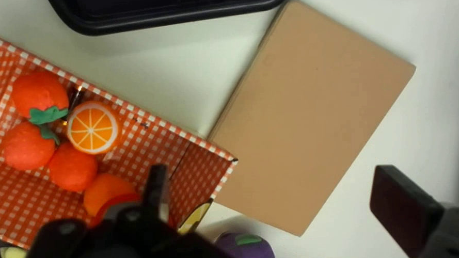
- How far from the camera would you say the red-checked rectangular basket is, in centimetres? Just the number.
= 38.8
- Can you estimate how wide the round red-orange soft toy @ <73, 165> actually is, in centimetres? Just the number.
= 4.8
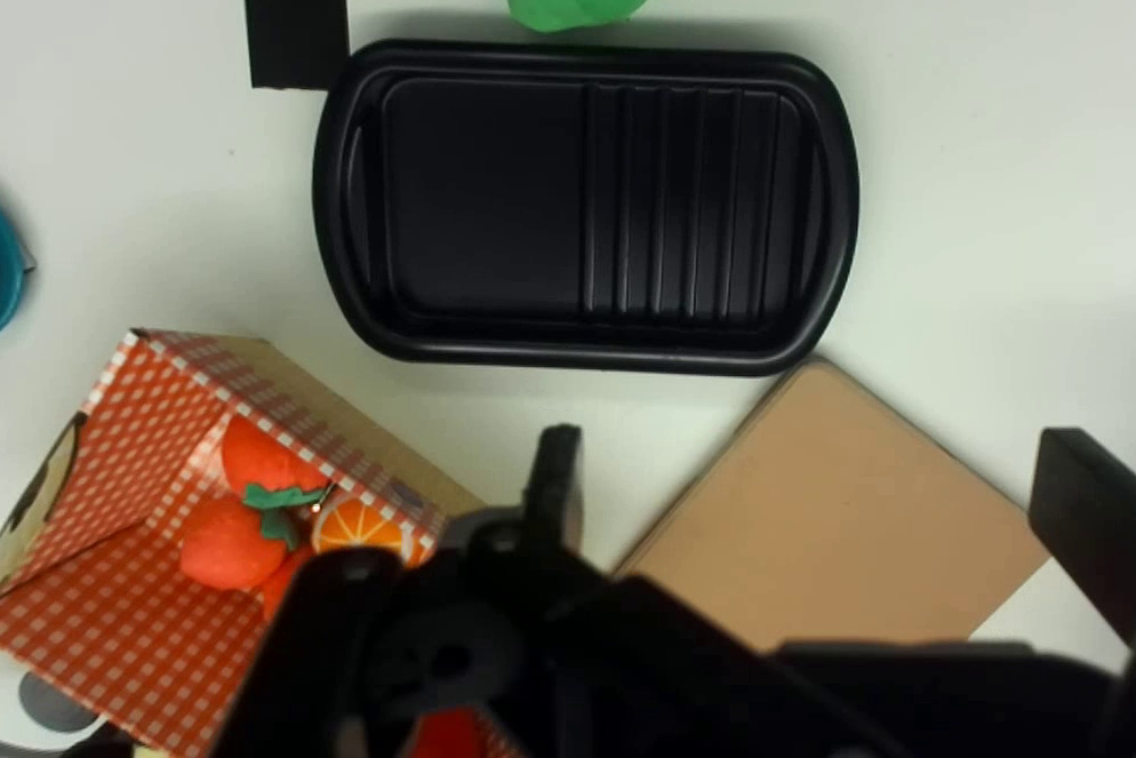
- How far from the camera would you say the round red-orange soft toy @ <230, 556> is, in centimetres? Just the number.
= 42.1
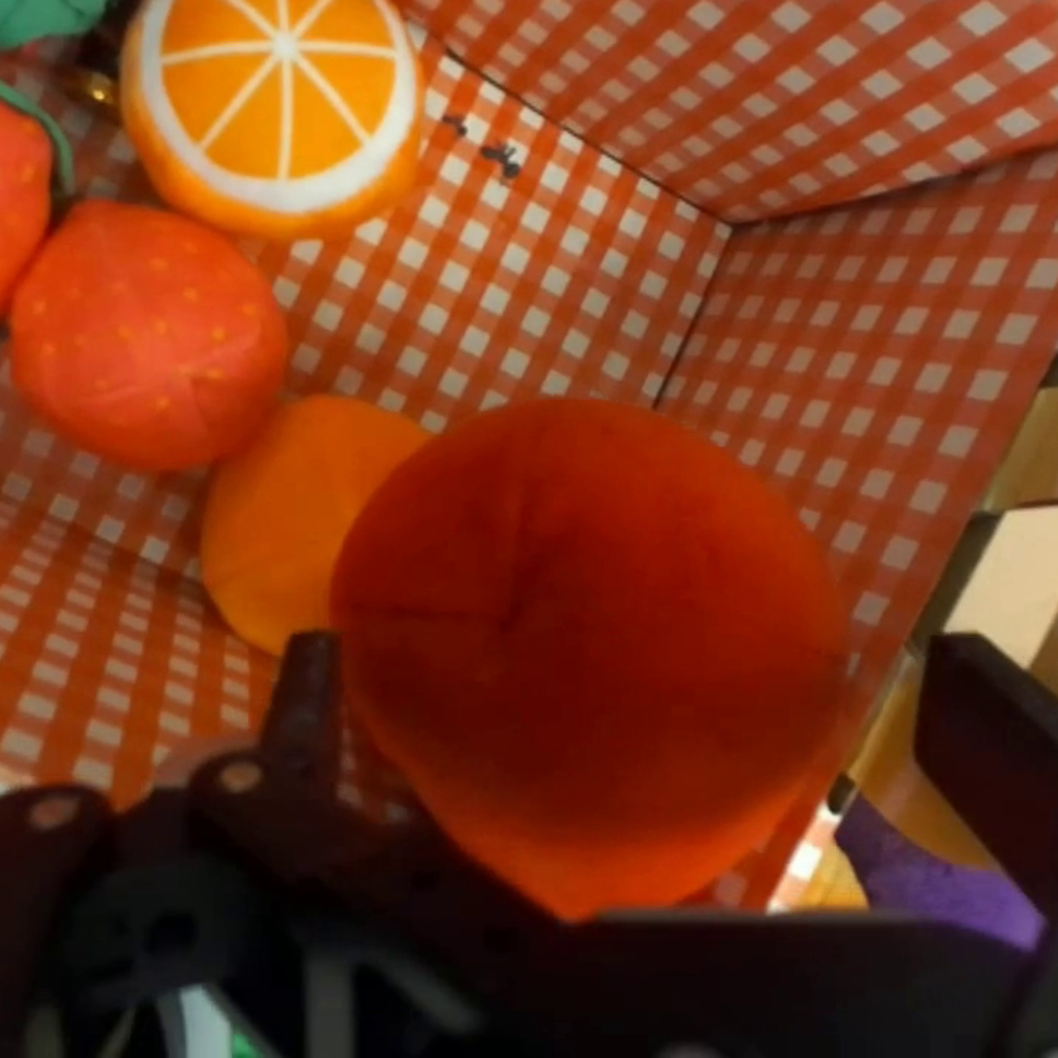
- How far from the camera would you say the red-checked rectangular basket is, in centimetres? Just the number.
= 23.3
